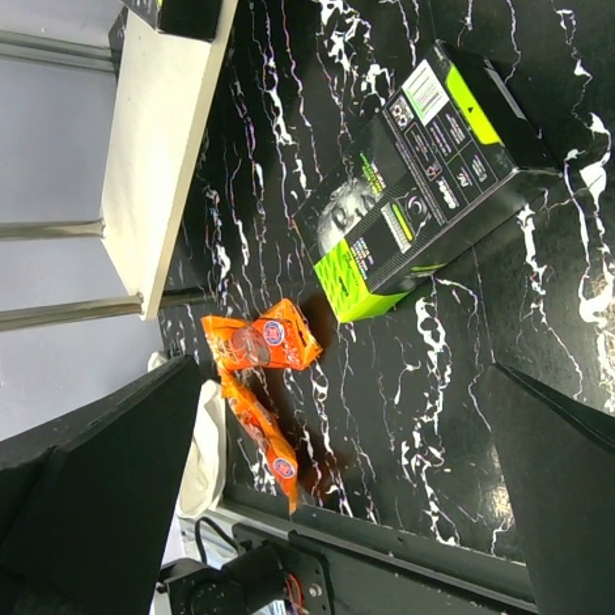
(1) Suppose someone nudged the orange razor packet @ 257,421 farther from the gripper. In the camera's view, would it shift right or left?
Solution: Left
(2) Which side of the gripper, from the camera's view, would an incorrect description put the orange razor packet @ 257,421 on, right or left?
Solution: Right
